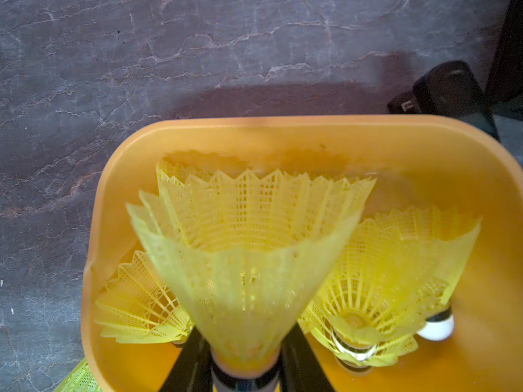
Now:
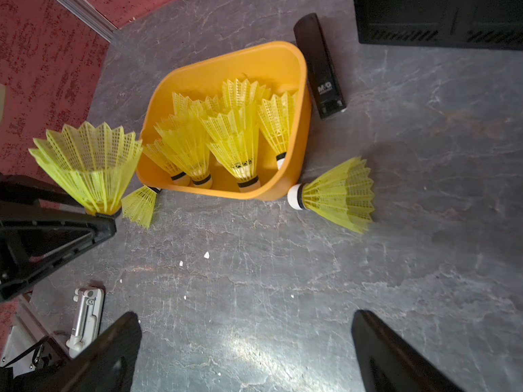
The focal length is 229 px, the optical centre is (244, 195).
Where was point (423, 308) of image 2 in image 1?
out of view
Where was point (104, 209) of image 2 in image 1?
moved
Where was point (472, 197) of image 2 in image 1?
out of view
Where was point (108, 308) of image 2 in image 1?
out of view
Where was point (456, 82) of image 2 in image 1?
out of view
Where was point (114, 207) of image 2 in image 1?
moved
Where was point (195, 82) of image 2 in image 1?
[205, 146]
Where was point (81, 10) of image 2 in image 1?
out of view
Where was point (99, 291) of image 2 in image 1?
out of view
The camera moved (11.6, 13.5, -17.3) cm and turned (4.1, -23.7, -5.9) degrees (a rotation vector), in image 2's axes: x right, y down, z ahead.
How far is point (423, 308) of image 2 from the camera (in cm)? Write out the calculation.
Match in image 1: out of view, so can't triangulate
Depth by eye: about 18.9 cm
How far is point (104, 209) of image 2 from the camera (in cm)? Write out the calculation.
Match in image 1: it moved, so can't triangulate
Depth by eye: about 17.8 cm
